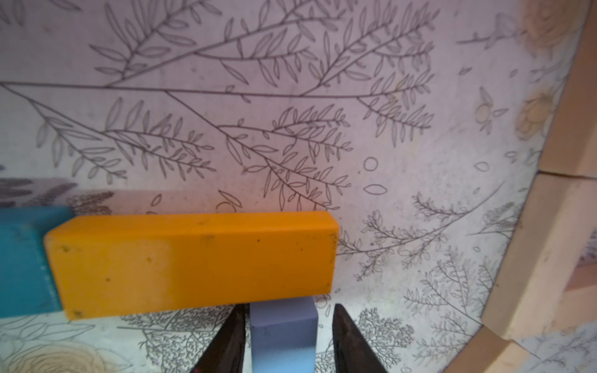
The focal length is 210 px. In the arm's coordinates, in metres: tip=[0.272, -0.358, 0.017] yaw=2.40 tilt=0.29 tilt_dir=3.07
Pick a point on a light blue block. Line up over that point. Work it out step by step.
Light blue block: at (282, 336)
Going straight down, the gripper lands at: (290, 311)
Offset right in the picture ≈ -0.007 m
Offset up in the picture ≈ 0.007 m, after correcting for the viewing angle (in raw pixels, the point is below the landing spot)
Picture right, in the arm's axes = (cos(yaw), sin(yaw)) = (cos(2.40), sin(2.40)) = (-0.737, 0.675)
Picture up, in the arm's axes = (-sin(yaw), cos(yaw)) = (-0.675, -0.737)
Move = offset right · picture right + offset up · picture up = -0.007 · (-0.737, 0.675) + 0.007 · (-0.675, -0.737) = (0.000, -0.010) m
New position = tip + move = (0.272, -0.358) + (0.000, -0.010) = (0.272, -0.368) m
Length of the move = √(0.000² + (-0.010)²) = 0.010 m
Lined up before moving (within 0.02 m)? 0.010 < 0.02, so yes
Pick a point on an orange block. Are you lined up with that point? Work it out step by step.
Orange block: at (193, 261)
Going straight down, the gripper lands at: (290, 311)
Offset right in the picture ≈ -0.035 m
Offset up in the picture ≈ 0.037 m
Picture right, in the arm's axes = (cos(yaw), sin(yaw)) = (cos(2.40), sin(2.40)) = (-0.737, 0.675)
Picture up, in the arm's axes = (-sin(yaw), cos(yaw)) = (-0.675, -0.737)
Move = offset right · picture right + offset up · picture up = -0.035 · (-0.737, 0.675) + 0.037 · (-0.675, -0.737) = (0.001, -0.051) m
New position = tip + move = (0.272, -0.358) + (0.001, -0.051) = (0.273, -0.409) m
Length of the move = √(0.001² + (-0.051)²) = 0.051 m
Lined up (within 0.02 m)? 0.051 ≥ 0.02, so no
